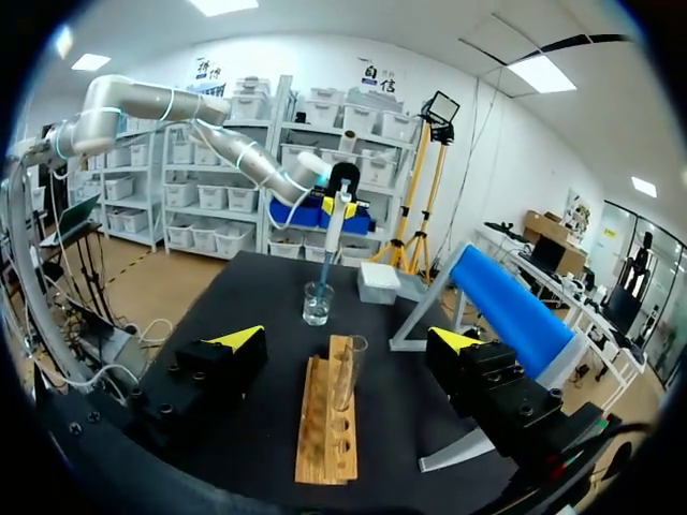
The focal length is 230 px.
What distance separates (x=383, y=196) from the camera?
2369 mm

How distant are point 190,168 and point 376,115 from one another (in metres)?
1.718

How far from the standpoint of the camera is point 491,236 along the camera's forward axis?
201.3 centimetres

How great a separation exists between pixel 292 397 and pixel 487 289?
35.2cm

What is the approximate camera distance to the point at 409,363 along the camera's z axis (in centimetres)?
42.8

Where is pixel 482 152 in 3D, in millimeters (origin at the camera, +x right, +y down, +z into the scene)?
(1627, -1196, 2206)

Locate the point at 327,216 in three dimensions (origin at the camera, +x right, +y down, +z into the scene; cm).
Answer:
(-16.2, -28.4, 180.0)

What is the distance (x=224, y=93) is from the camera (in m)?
1.778

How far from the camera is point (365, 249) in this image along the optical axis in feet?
7.487

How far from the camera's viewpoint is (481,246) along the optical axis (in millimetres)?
2610

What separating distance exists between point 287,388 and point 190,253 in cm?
236.3

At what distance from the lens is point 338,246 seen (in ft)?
7.087

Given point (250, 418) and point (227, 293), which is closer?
point (250, 418)

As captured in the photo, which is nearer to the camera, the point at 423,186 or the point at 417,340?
the point at 417,340

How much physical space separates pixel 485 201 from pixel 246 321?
291.2cm

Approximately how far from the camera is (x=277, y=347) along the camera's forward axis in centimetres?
41.0

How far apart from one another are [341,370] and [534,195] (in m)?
3.638

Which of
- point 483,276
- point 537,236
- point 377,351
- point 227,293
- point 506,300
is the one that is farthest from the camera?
point 537,236

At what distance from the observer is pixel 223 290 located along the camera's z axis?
0.531 meters

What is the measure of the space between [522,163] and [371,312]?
3.163 metres

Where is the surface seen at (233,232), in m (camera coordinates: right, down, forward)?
(-1.108, -0.187, 1.990)

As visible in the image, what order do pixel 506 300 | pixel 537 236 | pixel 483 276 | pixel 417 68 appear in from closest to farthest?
pixel 506 300 < pixel 483 276 < pixel 417 68 < pixel 537 236

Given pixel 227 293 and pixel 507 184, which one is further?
pixel 507 184
